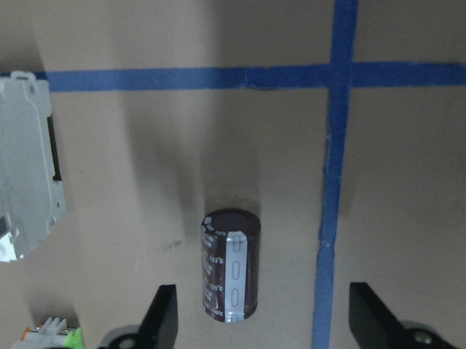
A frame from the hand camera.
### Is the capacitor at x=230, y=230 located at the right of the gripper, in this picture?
no

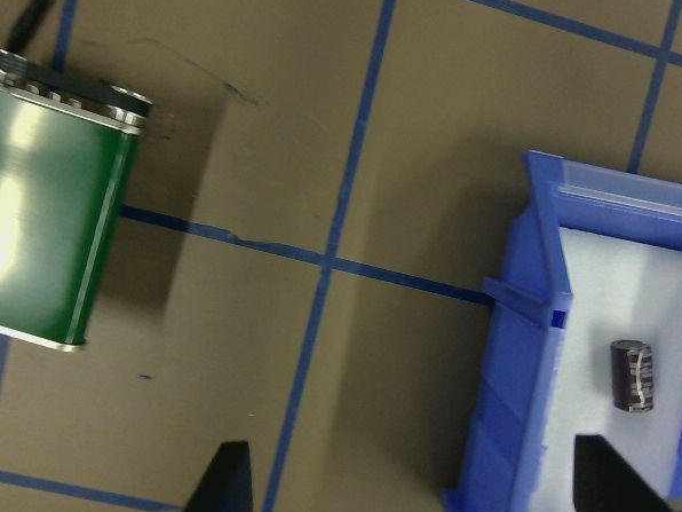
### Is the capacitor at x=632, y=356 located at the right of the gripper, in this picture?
yes

